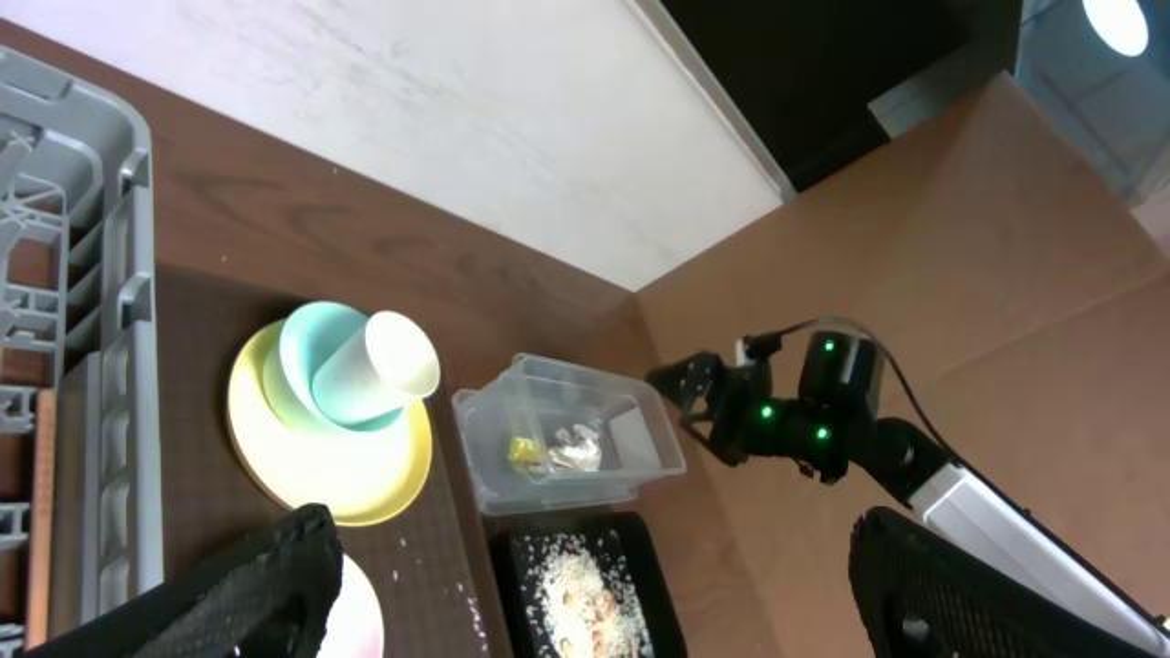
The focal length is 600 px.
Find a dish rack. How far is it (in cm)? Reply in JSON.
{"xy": [75, 136], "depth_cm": 37.8}
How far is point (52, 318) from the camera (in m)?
0.356
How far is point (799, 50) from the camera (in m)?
0.921
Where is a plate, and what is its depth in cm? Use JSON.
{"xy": [362, 476], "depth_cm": 49.4}
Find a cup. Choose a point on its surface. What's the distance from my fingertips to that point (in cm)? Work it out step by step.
Where the fingertips would meet: pixel (583, 540), depth ≈ 9.5 cm
Cup: pixel (379, 373), depth ≈ 44.7 cm
Forward = object depth − fingertip depth = 44.7 − 9.5 = 35.2 cm
Right of the fingertips ≈ -15.7 cm
Down from the fingertips ≈ -0.1 cm
Straight-line distance = √(forward² + right² + down²) = √(35.2² + (-15.7)² + (-0.1)²) = 38.5 cm
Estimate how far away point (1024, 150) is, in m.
0.951
